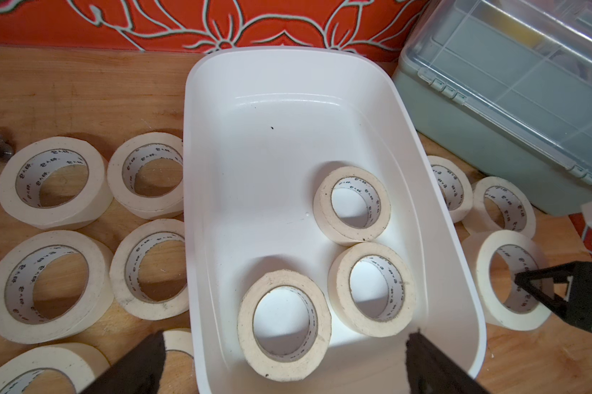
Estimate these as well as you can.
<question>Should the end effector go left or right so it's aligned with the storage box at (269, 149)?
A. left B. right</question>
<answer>A. left</answer>
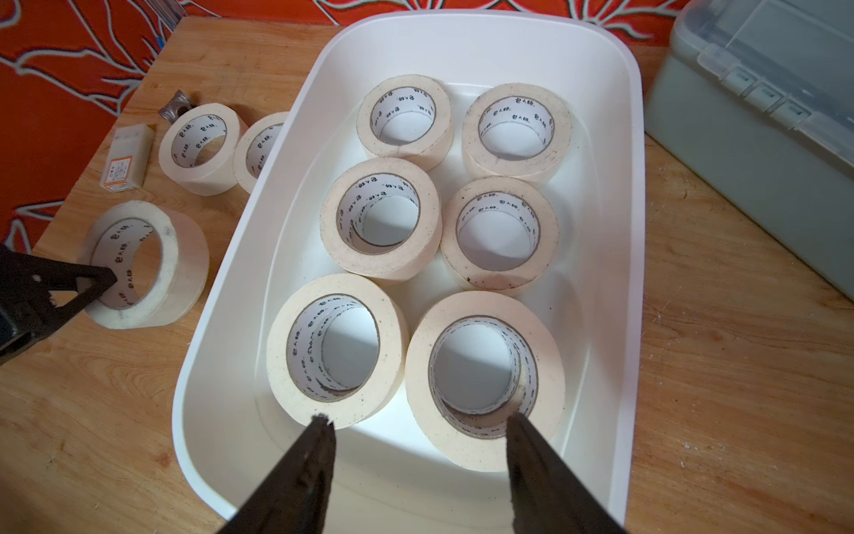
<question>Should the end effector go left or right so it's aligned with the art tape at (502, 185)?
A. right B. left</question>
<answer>A. right</answer>
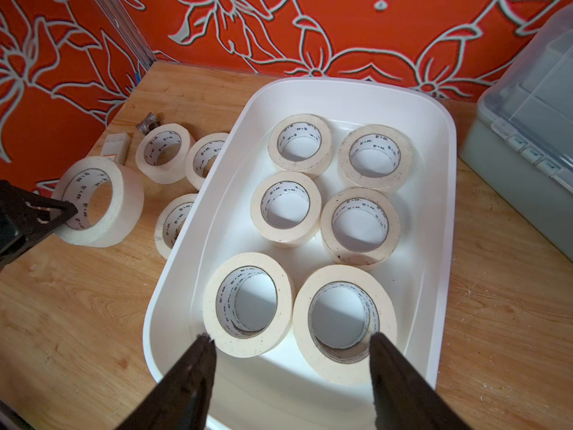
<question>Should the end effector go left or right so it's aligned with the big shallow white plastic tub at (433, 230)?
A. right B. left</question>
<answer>A. right</answer>
